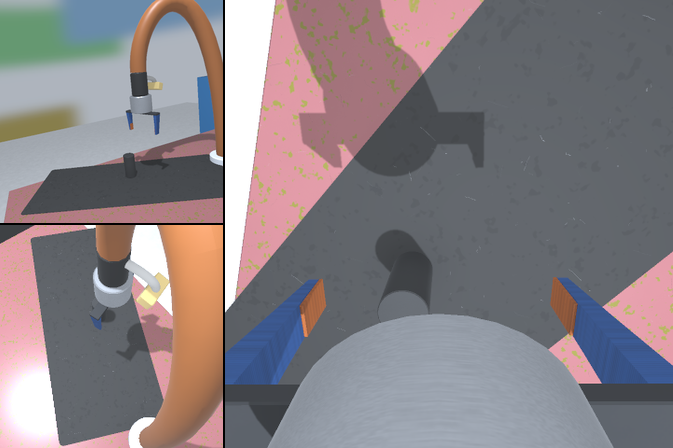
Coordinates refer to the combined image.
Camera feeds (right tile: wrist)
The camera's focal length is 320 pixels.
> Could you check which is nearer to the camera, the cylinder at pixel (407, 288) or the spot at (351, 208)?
the cylinder at pixel (407, 288)
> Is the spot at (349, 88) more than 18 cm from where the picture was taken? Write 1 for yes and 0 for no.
1
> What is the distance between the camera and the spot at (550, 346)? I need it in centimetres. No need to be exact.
31 cm
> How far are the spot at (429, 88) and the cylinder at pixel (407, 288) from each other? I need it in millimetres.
148 mm
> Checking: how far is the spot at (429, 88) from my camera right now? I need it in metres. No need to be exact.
0.24 m
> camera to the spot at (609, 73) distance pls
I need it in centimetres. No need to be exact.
24 cm
